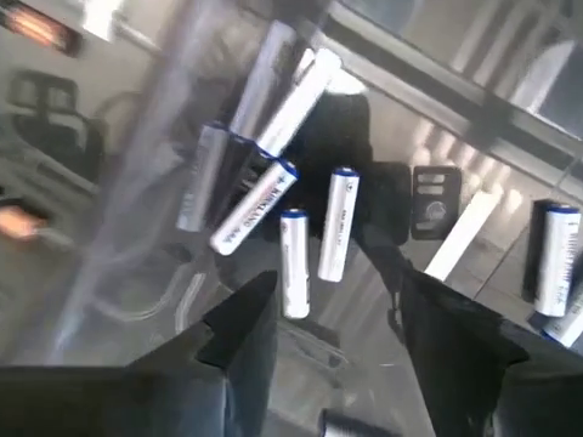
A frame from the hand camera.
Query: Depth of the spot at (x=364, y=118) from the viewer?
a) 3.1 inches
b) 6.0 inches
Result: b) 6.0 inches
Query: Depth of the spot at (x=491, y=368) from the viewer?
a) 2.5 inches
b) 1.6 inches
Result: a) 2.5 inches
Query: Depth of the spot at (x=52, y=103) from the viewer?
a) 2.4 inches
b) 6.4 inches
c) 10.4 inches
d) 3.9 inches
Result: b) 6.4 inches
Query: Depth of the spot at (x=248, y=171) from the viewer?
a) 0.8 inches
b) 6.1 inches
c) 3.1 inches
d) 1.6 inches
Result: b) 6.1 inches
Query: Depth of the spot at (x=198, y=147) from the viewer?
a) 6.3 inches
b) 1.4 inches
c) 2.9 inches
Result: a) 6.3 inches
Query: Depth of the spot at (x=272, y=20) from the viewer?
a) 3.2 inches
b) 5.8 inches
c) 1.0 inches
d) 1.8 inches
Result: b) 5.8 inches
